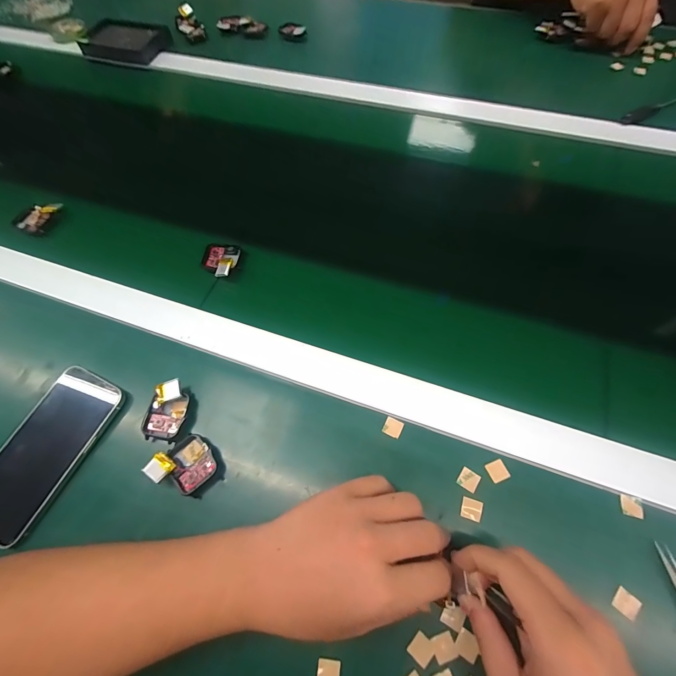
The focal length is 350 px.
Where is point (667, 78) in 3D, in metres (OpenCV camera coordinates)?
(0.503, -0.397, 0.529)

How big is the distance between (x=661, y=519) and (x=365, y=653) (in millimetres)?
243

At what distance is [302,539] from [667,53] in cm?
87.7

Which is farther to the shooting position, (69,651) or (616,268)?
(616,268)

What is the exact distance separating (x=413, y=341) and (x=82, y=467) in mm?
594

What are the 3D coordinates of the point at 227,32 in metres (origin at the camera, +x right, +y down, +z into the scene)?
(-0.199, -0.552, 0.626)

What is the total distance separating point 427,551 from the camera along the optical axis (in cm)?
21.7

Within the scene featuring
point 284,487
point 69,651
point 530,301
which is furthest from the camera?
point 530,301

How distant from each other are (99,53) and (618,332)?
1232mm

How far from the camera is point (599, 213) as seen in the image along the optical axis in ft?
2.813

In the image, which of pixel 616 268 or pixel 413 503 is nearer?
pixel 413 503

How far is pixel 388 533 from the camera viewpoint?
0.701 feet

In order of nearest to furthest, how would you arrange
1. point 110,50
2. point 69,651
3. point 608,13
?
point 69,651 → point 608,13 → point 110,50

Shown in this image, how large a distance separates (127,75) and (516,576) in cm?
145.6

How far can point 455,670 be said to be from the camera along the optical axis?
238 millimetres

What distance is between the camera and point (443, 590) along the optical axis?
0.207 m

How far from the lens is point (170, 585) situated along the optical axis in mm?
219

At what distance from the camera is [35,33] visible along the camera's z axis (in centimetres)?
69.1

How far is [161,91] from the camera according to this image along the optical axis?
112.8 centimetres

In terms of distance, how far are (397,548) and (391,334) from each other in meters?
0.564

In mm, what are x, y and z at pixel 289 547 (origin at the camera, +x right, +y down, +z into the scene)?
(-31, 133, 220)

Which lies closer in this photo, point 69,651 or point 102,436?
point 69,651

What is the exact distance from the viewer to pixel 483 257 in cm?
106.9
